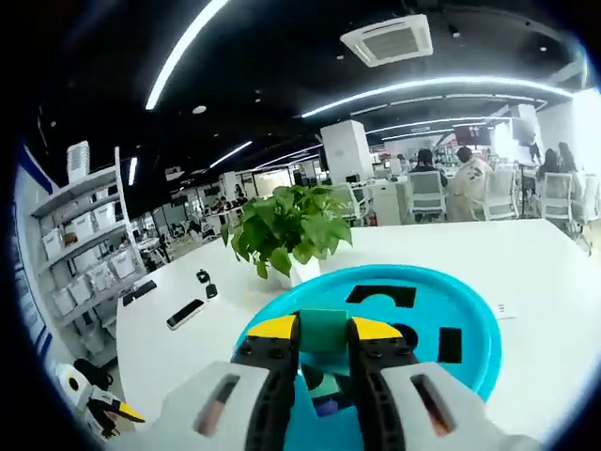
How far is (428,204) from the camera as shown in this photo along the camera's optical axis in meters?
2.254

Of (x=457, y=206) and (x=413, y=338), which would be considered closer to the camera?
(x=413, y=338)

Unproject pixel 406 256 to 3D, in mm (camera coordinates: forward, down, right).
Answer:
(604, 89, 295)

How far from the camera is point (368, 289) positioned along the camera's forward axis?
7.14 inches

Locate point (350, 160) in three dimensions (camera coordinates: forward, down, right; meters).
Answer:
(4.549, -1.696, 0.820)

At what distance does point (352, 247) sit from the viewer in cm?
79.3

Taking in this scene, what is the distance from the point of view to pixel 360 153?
444.0 cm

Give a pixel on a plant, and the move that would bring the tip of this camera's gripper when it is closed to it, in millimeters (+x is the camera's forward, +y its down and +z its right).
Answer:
[286,230], offset (351, -54, -85)

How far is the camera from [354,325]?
0.100m

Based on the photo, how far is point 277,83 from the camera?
2306mm

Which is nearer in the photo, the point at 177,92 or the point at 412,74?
the point at 177,92

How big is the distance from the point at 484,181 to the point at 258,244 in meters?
2.256

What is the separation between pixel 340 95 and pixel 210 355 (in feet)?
12.941

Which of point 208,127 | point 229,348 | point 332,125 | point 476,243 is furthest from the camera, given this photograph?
point 332,125

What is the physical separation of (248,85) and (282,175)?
3.104m

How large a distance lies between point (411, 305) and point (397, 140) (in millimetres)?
5979

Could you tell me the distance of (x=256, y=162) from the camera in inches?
202.62

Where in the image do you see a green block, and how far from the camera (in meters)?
(325, 329), 0.112 meters

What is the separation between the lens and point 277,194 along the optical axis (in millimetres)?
520
